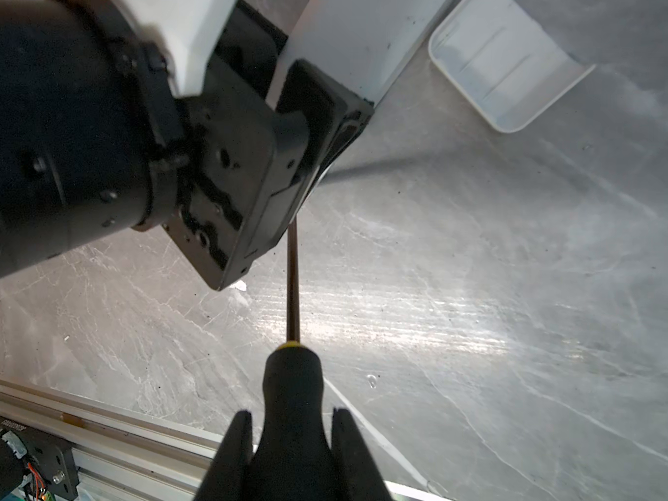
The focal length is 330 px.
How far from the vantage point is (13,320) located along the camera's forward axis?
0.318 meters

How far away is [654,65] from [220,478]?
20.0cm

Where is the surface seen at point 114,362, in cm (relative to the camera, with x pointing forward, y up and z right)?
(28.3, -9.6, -20.2)

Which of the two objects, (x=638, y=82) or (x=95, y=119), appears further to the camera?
(x=638, y=82)

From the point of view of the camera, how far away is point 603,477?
18.9cm

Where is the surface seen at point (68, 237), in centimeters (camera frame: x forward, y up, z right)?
(7.3, 0.3, -6.5)

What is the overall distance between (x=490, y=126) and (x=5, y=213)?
178 millimetres

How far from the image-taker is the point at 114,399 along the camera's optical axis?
296mm

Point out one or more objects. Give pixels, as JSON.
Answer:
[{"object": "screwdriver", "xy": [293, 391]}]

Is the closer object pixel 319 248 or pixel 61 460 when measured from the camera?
pixel 319 248

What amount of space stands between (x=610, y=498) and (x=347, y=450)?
0.190 meters

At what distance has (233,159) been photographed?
0.080 m

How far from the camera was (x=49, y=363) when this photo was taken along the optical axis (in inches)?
12.46

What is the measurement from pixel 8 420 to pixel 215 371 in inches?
14.10

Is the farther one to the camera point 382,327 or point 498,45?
point 382,327

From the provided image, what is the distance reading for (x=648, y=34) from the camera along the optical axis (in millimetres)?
142

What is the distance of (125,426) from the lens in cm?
30.8

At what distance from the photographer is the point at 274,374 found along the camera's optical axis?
0.093 metres
